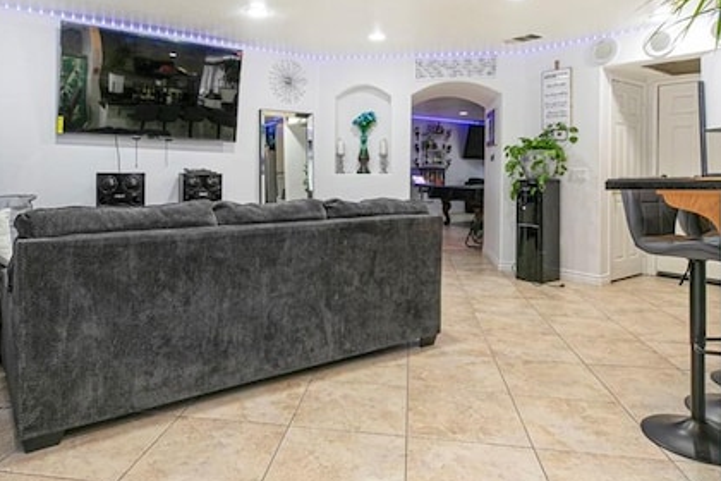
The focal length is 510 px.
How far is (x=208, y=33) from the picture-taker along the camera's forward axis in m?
5.14

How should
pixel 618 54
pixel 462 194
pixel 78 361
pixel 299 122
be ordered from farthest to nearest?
pixel 462 194 → pixel 299 122 → pixel 618 54 → pixel 78 361

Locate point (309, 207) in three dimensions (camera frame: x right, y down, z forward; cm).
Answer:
(-27, -18, 272)

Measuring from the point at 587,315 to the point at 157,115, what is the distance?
14.2 ft

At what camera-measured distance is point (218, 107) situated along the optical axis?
5.44m

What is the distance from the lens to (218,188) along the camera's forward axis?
5.36 m

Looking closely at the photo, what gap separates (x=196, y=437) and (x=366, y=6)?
3527mm

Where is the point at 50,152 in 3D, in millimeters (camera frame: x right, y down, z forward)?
(-2859, -821, 4612)

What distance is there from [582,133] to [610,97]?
17.0 inches

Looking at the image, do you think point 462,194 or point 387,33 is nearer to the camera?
point 387,33

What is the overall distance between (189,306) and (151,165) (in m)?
3.41

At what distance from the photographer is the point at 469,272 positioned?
19.2ft

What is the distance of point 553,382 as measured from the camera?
2765mm

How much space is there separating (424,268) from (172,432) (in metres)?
1.62

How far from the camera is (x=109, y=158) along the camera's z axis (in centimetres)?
494

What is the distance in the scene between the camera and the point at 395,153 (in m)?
6.15

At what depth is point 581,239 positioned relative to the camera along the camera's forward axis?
534cm

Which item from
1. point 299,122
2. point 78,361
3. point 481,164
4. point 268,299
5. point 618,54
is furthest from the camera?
point 481,164

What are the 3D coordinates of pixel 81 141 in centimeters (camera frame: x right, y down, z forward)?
(-267, -95, 478)

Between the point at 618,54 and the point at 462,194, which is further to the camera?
the point at 462,194

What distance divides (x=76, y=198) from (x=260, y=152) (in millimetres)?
1987

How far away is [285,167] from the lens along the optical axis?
6077 millimetres

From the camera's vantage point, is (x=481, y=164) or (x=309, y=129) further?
(x=481, y=164)
